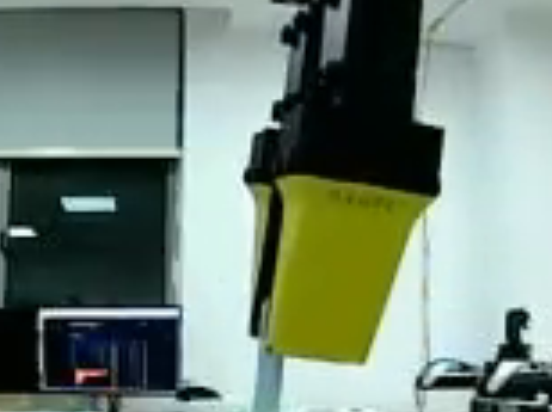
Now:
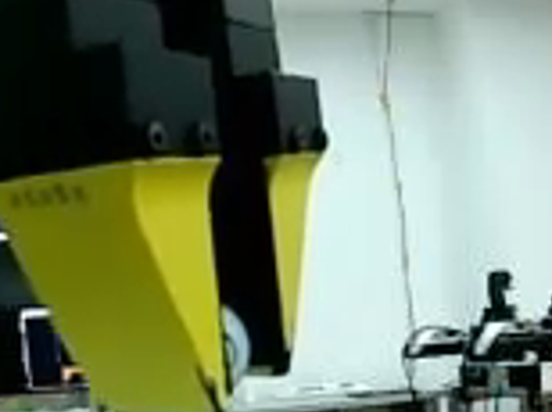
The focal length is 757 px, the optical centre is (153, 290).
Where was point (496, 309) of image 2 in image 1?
[511, 347]
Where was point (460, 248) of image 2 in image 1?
[480, 283]
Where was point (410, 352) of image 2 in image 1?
[422, 383]
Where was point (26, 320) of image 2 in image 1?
[45, 320]
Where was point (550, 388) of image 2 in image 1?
out of view
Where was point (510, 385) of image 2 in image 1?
out of view
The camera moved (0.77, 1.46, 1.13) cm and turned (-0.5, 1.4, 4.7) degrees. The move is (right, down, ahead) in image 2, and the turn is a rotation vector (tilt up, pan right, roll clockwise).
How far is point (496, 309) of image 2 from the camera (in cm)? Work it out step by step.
Match in image 1: (511, 347)
Lens distortion: too large to triangulate
Depth by eye: about 223.3 cm
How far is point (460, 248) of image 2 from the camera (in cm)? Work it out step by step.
Match in image 1: (480, 283)
Lens distortion: too large to triangulate
Depth by eye: about 308.2 cm
